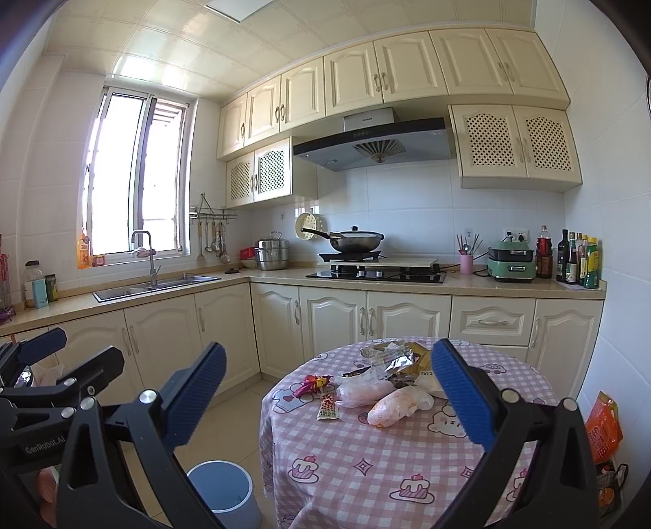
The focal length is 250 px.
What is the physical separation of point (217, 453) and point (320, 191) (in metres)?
1.905

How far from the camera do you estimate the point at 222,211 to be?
200.8 centimetres

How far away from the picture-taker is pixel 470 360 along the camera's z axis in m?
0.509

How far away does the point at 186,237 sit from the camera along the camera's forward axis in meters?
1.765

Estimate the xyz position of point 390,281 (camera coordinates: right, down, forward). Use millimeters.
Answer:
(302, 44, 1187)

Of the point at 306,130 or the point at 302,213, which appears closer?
the point at 306,130

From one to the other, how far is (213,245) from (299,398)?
1.830m

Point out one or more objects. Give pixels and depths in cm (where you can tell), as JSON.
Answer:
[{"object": "round table", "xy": [366, 460], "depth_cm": 26.8}, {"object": "pink candy wrapper", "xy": [311, 383], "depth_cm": 44.5}, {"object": "bin", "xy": [222, 490]}, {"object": "orange bag", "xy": [604, 423]}, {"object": "small snack packet", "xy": [328, 407], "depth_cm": 39.8}]

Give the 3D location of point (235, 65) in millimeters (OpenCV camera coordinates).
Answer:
(-683, -1529, 1286)

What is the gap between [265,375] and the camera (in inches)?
66.18

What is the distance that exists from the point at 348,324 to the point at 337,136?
1.026 meters

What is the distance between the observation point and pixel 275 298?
1.503 meters

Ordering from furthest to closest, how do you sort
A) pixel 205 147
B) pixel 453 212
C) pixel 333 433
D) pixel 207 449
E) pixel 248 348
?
pixel 205 147, pixel 248 348, pixel 453 212, pixel 207 449, pixel 333 433

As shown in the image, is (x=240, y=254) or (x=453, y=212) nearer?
(x=453, y=212)

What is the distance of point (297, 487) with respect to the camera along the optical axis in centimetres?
23.8

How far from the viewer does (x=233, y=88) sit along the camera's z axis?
5.269ft

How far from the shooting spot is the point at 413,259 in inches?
57.12

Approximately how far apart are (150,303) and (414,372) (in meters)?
1.183
